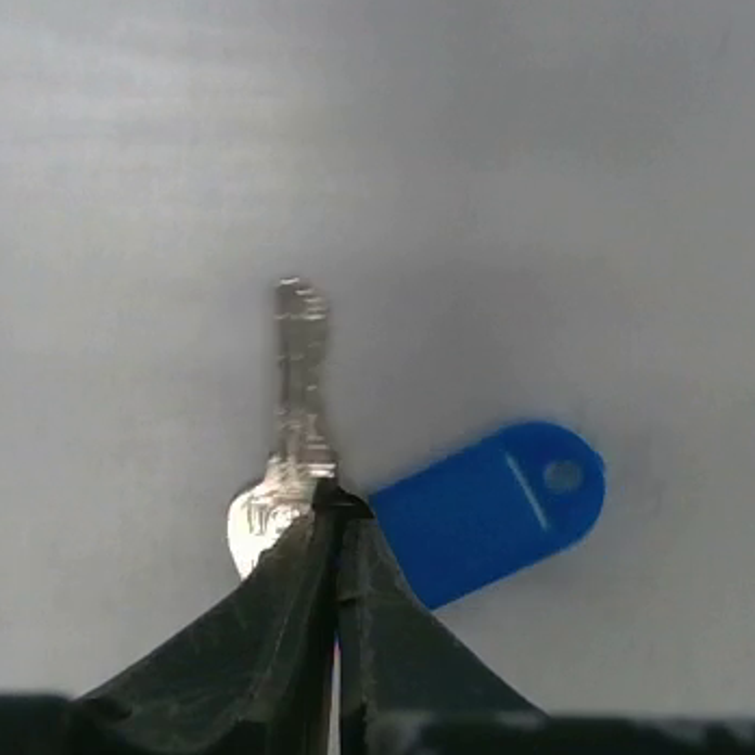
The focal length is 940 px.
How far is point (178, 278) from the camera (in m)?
0.143
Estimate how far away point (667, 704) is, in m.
0.165
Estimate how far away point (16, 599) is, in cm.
16.1
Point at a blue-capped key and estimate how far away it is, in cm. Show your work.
Position in the image: (495, 508)
Edges: (468, 447), (526, 564)
Apparent span = √((526 − 468)² + (564 − 447)²) = 131 px
True span ≈ 2.2 cm
Distance = focal length × true span ÷ apparent span = 940 × 2.2 ÷ 131 = 15.8 cm
